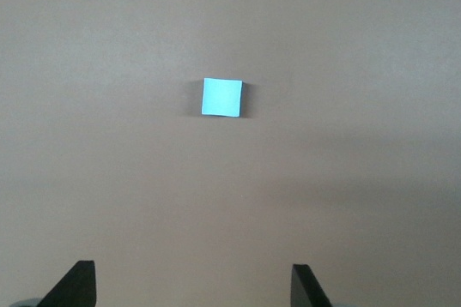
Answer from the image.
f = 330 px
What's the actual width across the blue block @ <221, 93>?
I'd put it at 6.0 centimeters.

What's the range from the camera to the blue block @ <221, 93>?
Close to 53.0 centimeters.

